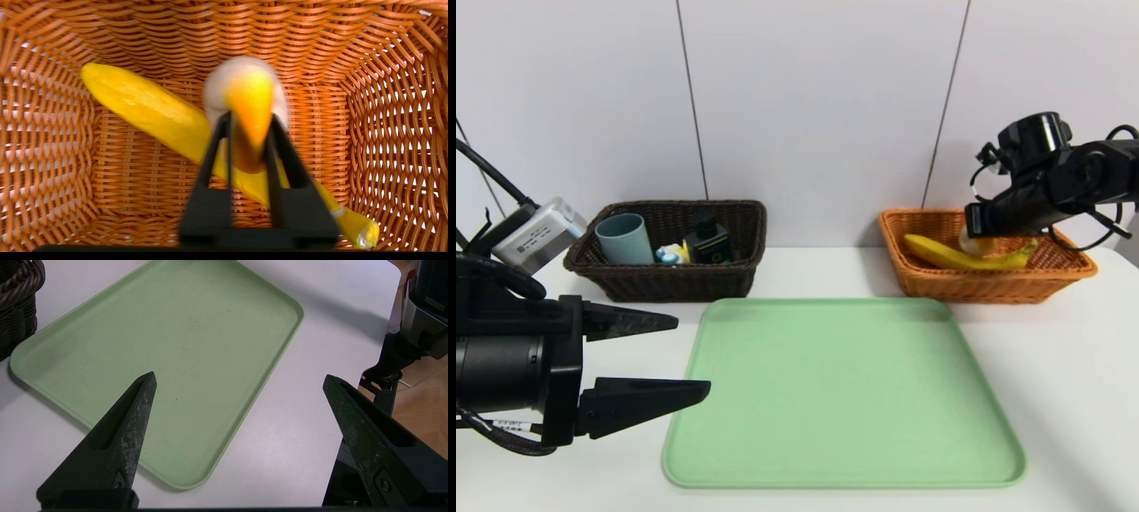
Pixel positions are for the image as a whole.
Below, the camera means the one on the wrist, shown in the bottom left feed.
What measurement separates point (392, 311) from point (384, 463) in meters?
0.57

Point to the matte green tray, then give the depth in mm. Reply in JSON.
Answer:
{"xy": [175, 330], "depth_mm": 336}

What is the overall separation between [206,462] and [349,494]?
0.848ft

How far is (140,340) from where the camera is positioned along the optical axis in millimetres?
315

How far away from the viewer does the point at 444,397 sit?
1.55 meters

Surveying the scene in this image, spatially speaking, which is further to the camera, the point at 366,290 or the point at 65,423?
the point at 366,290

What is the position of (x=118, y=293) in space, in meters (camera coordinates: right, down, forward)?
(-0.160, -0.142, 0.339)

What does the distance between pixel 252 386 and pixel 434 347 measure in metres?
0.36

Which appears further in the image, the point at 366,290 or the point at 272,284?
the point at 366,290

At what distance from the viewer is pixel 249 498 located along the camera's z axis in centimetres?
26.2

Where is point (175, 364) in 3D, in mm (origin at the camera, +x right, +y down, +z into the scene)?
(-67, -32, 312)

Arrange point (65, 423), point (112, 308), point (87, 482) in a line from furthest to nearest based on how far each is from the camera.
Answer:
point (112, 308) → point (65, 423) → point (87, 482)

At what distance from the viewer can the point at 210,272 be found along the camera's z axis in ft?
1.34

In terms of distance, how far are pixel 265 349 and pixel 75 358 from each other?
0.27 m

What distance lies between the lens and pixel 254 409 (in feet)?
1.03

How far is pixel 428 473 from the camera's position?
0.07 m

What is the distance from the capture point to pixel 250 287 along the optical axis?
41.9cm

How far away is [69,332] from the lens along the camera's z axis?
29.4 centimetres
